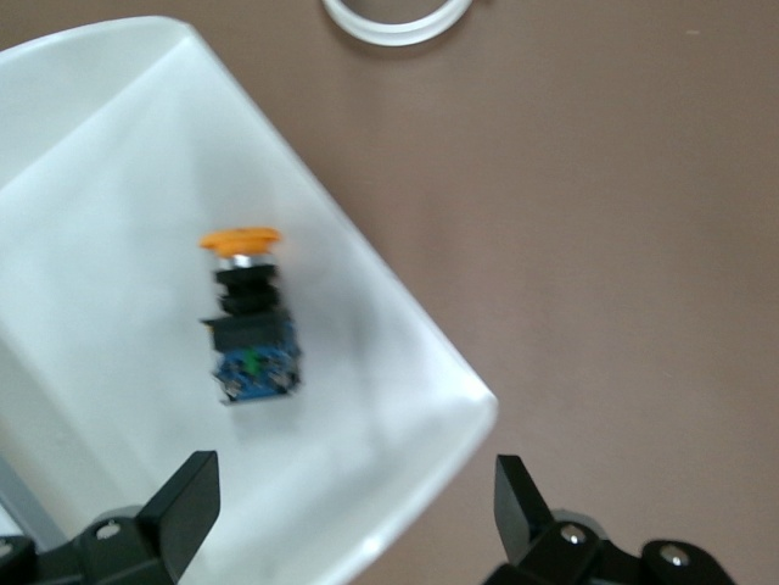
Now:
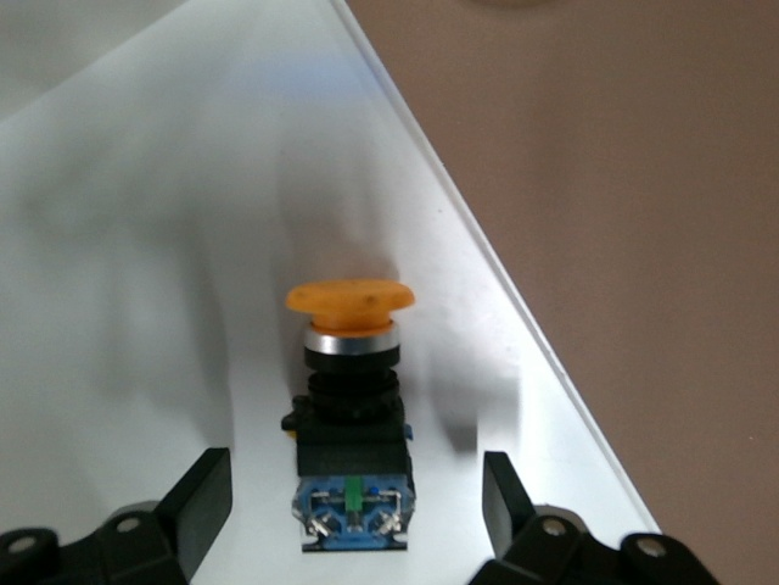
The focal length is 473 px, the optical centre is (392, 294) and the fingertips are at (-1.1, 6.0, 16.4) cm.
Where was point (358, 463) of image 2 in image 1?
[252, 340]
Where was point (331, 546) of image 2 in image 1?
[241, 398]
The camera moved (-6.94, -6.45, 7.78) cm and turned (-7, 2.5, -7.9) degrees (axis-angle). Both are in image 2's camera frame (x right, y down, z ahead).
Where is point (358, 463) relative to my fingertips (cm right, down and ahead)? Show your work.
Match in image 1: (252, 340)
Lens distortion: small
Without the rotation = (252, 340) rotated by (7, -2.5, 7.9) degrees = (228, 261)
Shift in y = 261 - 463 = -202 px
Pixels from centre = 261 - 294 = -33 px
Depth = (focal length × move down - pixels from centre × move ahead) / shift = (473 × (-6.45) - (-33) × 7.78) / (-202) = (-3050.85 - (-256.74)) / (-202) = -2794.11 / (-202) = 13.8 cm
Right of the camera = (x - centre x) × depth / focal length = (358 - 392) × 13.8 / 473 = -1.0 cm
Down from the camera = (y - centre y) × depth / focal length = (463 - 294) × 13.8 / 473 = 4.9 cm
Offset = (right, down, depth) - fingertips = (-1.0, 4.9, 13.8) - (-1.1, 6.0, 16.4) = (0.1, -1.1, -2.6) cm
If I closed now, would that point be between the fingertips? maybe
